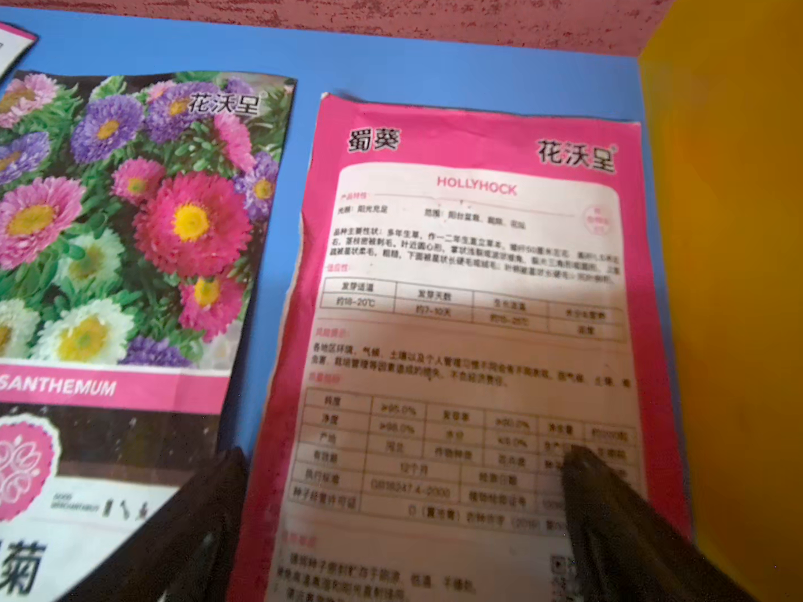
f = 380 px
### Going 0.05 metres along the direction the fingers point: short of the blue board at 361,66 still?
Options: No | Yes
Yes

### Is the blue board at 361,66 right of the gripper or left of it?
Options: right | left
left

